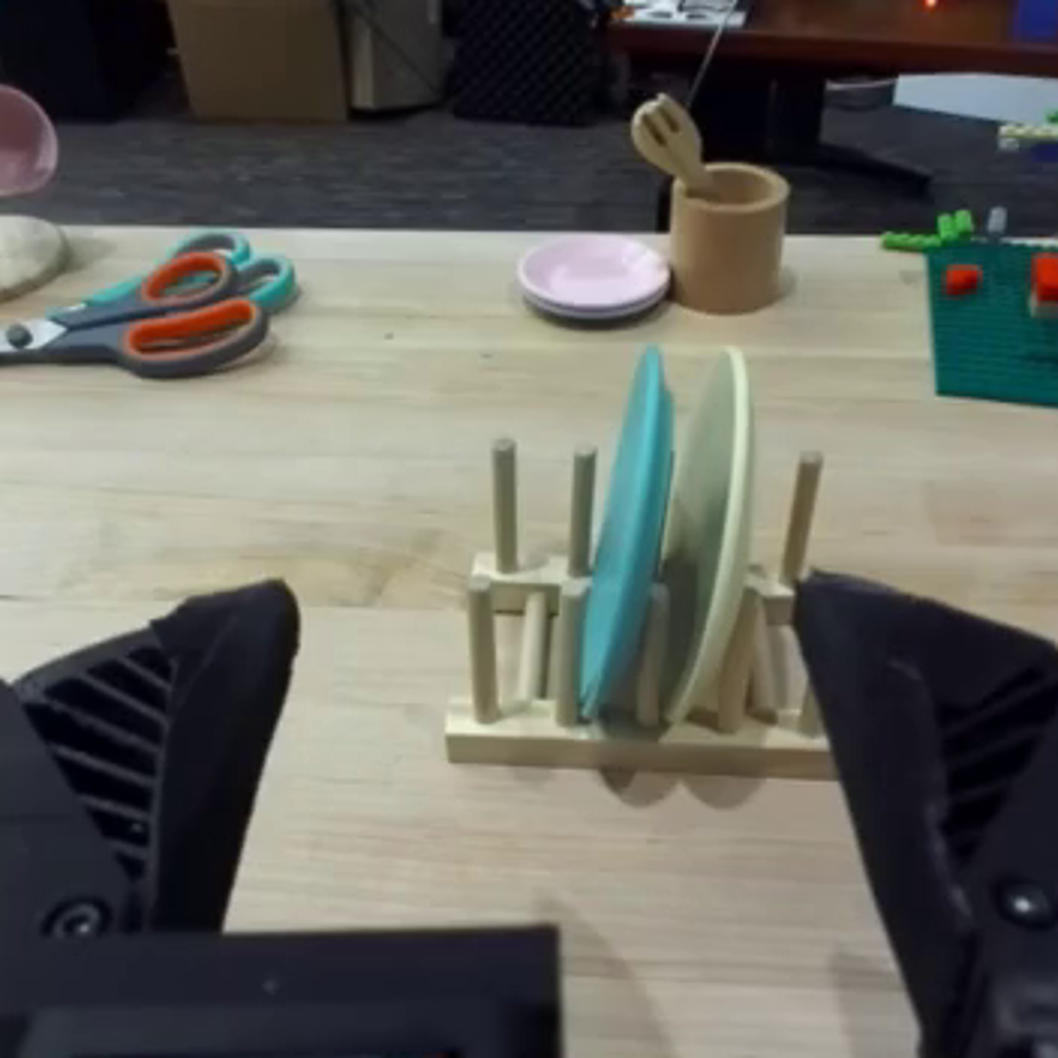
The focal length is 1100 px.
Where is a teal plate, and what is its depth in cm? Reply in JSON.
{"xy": [623, 536], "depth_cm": 29.7}
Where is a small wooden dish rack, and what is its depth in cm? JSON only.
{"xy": [569, 737], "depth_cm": 33.9}
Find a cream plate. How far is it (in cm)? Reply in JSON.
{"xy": [710, 536], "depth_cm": 29.6}
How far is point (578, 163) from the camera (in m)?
2.894
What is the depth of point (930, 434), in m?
0.484
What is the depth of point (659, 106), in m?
0.505
